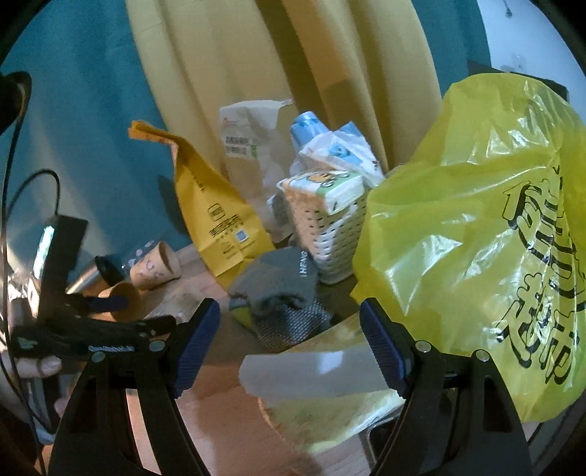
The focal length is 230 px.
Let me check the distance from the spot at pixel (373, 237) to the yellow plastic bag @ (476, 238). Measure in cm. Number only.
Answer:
7.0
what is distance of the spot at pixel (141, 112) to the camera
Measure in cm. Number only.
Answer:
31.8
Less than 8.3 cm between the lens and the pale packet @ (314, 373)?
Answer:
no
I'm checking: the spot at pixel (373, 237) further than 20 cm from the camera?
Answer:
no
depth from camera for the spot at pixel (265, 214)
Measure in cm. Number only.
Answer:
30.7
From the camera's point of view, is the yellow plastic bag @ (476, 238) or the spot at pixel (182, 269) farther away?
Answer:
spot at pixel (182, 269)
